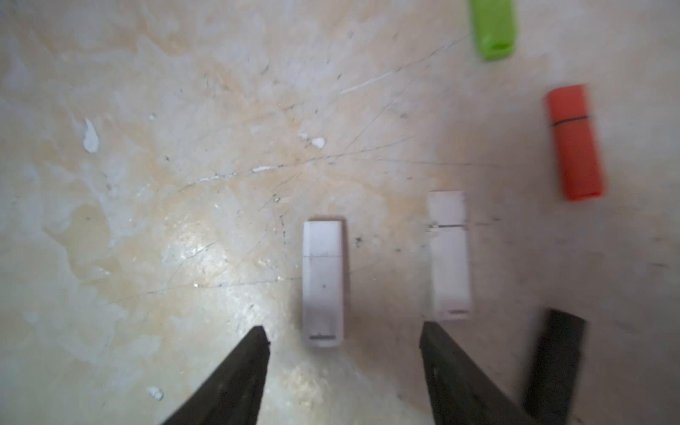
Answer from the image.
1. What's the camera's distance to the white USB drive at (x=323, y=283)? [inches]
It's about 4.8 inches away.
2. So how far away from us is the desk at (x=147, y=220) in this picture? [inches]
The camera is 4.9 inches from the desk at (x=147, y=220).
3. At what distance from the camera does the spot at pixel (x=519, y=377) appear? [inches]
About 4.9 inches.
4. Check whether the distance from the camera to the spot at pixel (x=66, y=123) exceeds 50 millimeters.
yes
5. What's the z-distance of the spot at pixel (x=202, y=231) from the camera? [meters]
Around 0.124 meters.
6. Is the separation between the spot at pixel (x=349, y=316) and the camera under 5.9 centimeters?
no
